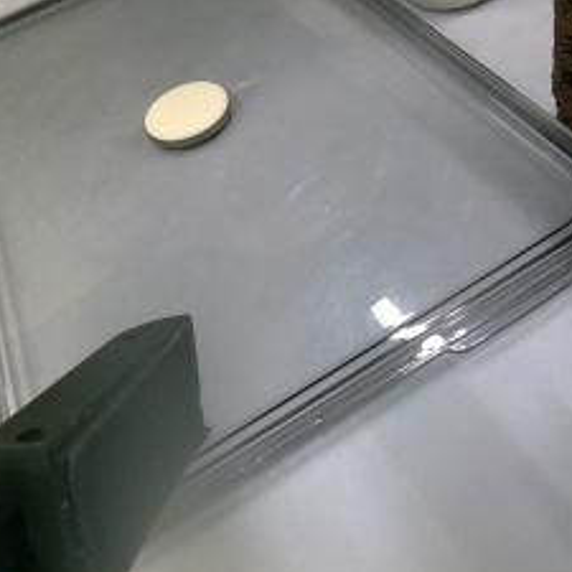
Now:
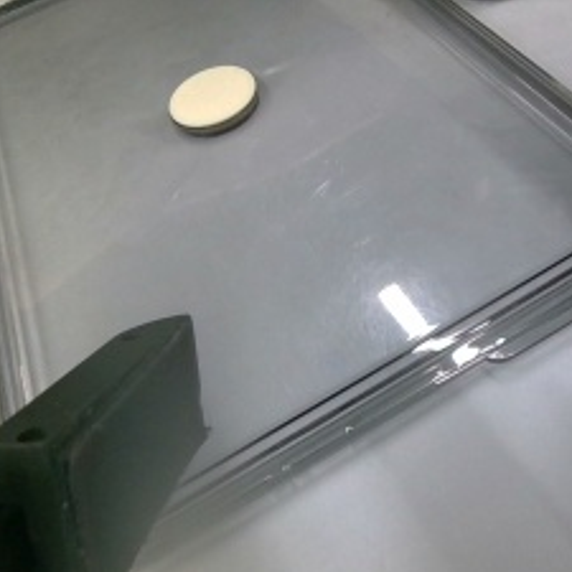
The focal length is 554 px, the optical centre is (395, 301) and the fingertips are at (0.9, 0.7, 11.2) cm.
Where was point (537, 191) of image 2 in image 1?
[496, 192]
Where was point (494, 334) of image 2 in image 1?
[458, 325]
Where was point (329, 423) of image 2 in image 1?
[300, 415]
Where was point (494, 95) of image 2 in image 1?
[455, 103]
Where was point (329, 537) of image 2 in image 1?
[302, 524]
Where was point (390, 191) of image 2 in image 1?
[358, 196]
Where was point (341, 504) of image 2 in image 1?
[314, 493]
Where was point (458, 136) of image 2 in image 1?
[422, 142]
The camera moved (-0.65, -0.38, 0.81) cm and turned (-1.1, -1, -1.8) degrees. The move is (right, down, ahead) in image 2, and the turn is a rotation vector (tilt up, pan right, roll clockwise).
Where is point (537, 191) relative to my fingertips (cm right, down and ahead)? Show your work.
In image 1: (496, 192)
Lens distortion: small
With the camera's turn undone = (496, 192) rotated by (1.1, 1, 1.8) degrees = (510, 184)
Parallax in x = 510 - 537 = -27 px
Pixels from centre = 510 - 395 = 115 px
Depth = (focal length * move right - pixels from centre * move ahead) / parallax = (554 * (-0.65) - 115 * 0.81) / (-27) = (-360.1 - 93.15) / (-27) = -453.25 / (-27) = 16.8 cm
Right of the camera = (x - centre x) * depth / focal length = (537 - 395) * 16.8 / 554 = 4.3 cm
Down from the camera = (y - centre y) * depth / focal length = (191 - 301) * 16.8 / 554 = -3.3 cm
Offset = (right, down, depth) - fingertips = (4.3, -3.3, 16.8) - (0.9, 0.7, 11.2) = (3.4, -4.0, 5.6) cm
Would closing now pinch that exact spot? no
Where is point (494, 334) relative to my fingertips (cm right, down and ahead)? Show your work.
In image 1: (458, 325)
Lens distortion: small
With the camera's turn undone = (458, 325) rotated by (1.1, 1, 1.8) degrees = (467, 317)
Parallax in x = 467 - 494 = -27 px
Pixels from centre = 467 - 395 = 72 px
Depth = (focal length * move right - pixels from centre * move ahead) / parallax = (554 * (-0.65) - 72 * 0.81) / (-27) = (-360.1 - 58.32) / (-27) = -418.42 / (-27) = 15.5 cm
Right of the camera = (x - centre x) * depth / focal length = (494 - 395) * 15.5 / 554 = 2.8 cm
Down from the camera = (y - centre y) * depth / focal length = (334 - 301) * 15.5 / 554 = 0.9 cm
Offset = (right, down, depth) - fingertips = (2.8, 0.9, 15.5) - (0.9, 0.7, 11.2) = (1.9, 0.2, 4.3) cm
Would closing now pinch that exact spot? no
